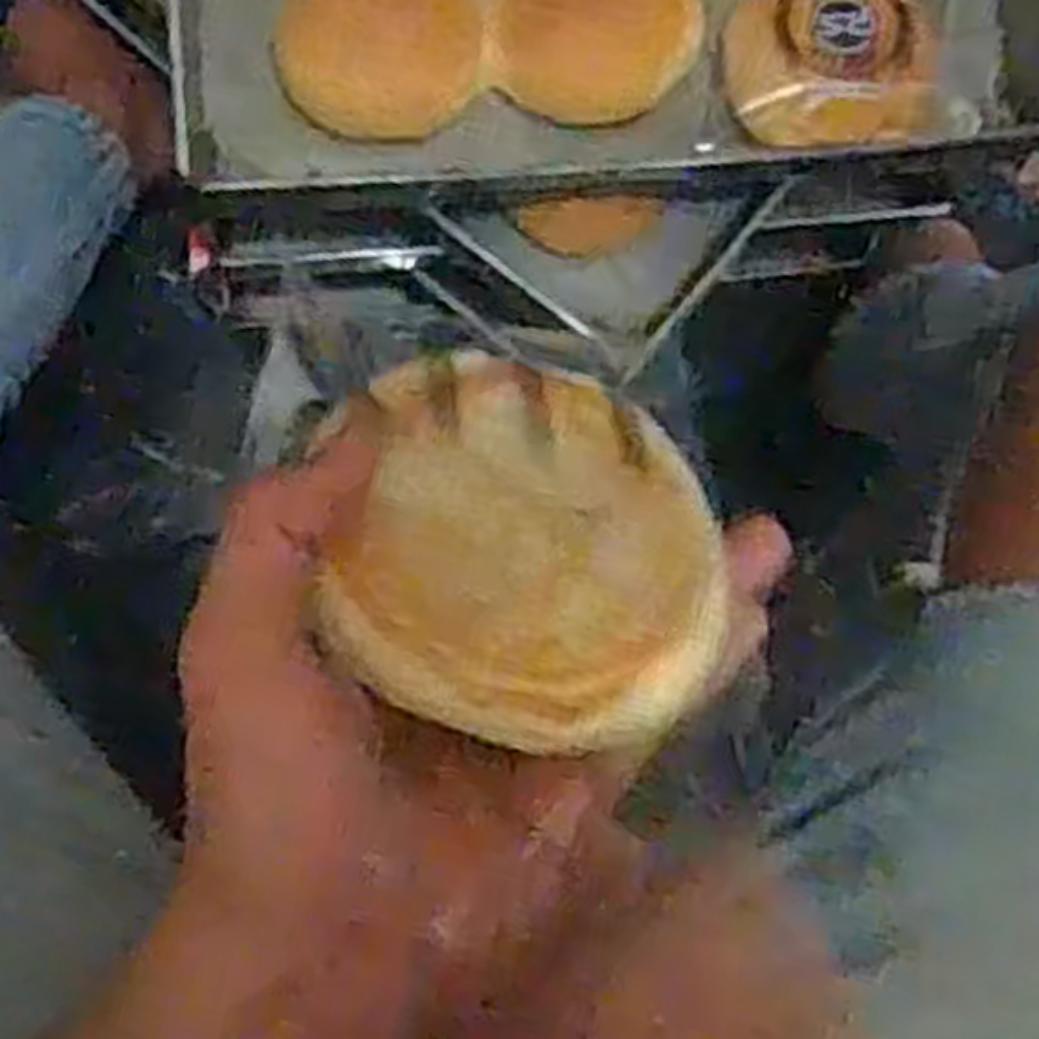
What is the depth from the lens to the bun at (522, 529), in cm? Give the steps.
Opposite edges: (312, 584), (735, 587)
True span across the line of sight ≈ 10.0 cm
Span in pixels = √((735 - 312)² + (587 - 584)²) = 423 px
Focal length ≈ 1440 px
Depth = focal length · true span / span in pixels = 1440 · 10.0 / 423 = 34.0 cm
